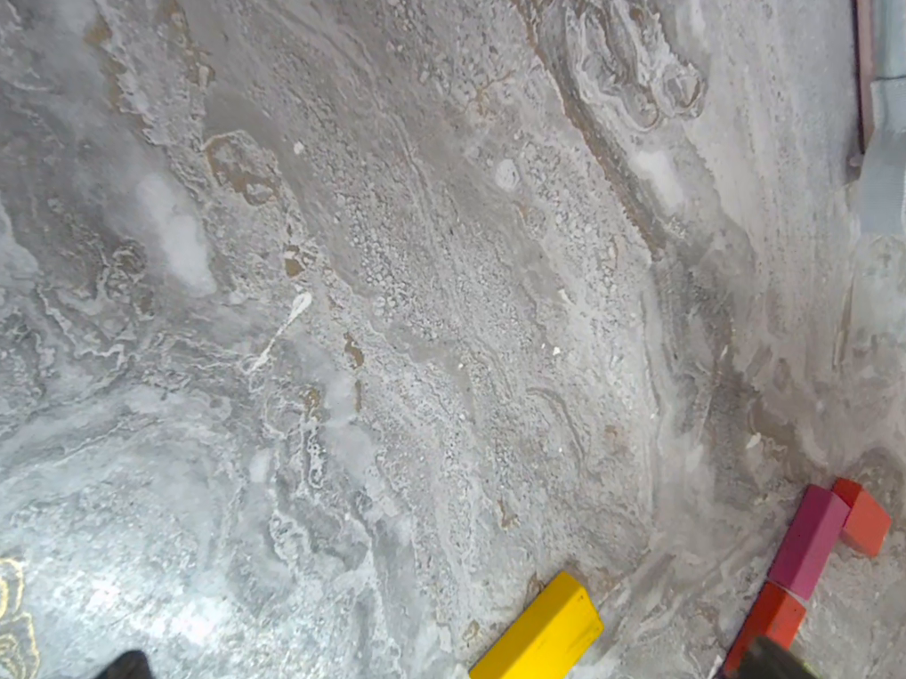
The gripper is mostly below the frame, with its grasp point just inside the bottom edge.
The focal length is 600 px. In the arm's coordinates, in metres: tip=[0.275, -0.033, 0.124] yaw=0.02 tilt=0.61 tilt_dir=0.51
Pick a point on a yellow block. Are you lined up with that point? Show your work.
Yellow block: at (529, 659)
Where the gripper would land, going straight down: (263, 439)
Error right in the picture ≈ 0.099 m
Error up in the picture ≈ -0.106 m
Picture right, in the arm's axes = (cos(yaw), sin(yaw)) = (cos(0.02), sin(0.02)) = (1.000, 0.020)
Picture up, in the arm's axes = (-sin(yaw), cos(yaw)) = (-0.020, 1.000)
Move = error right * picture right + error up * picture up = 0.099 * (1.000, 0.020) + (-0.106) * (-0.020, 1.000) = (0.101, -0.104) m
New position = tip + move = (0.275, -0.033) + (0.101, -0.104) = (0.376, -0.137) m
Length of the move = sqrt(0.101^2 + (-0.104)^2) = 0.145 m
Lined up (within 0.02 m)? 0.145 >= 0.02, so no
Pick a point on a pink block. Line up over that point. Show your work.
Pink block: at (821, 519)
Where the gripper would land, going straight down: (263, 439)
Error right in the picture ≈ 0.315 m
Error up in the picture ≈ -0.104 m
Picture right, in the arm's axes = (cos(yaw), sin(yaw)) = (cos(0.02), sin(0.02)) = (1.000, 0.020)
Picture up, in the arm's axes = (-sin(yaw), cos(yaw)) = (-0.020, 1.000)
Move = error right * picture right + error up * picture up = 0.315 * (1.000, 0.020) + (-0.104) * (-0.020, 1.000) = (0.317, -0.098) m
New position = tip + move = (0.275, -0.033) + (0.317, -0.098) = (0.592, -0.131) m
Length of the move = sqrt(0.317^2 + (-0.098)^2) = 0.332 m
Lined up before the move (within 0.02 m)? 0.332 >= 0.02, so no
